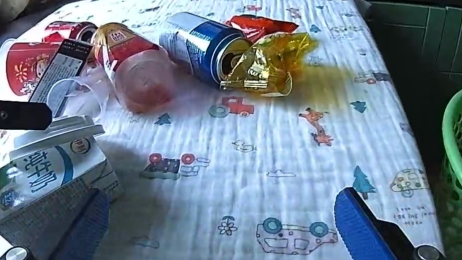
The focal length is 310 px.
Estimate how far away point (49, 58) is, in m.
0.353
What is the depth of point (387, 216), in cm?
18.6
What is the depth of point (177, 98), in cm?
33.3
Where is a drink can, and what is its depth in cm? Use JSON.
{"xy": [207, 46], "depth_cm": 30.4}
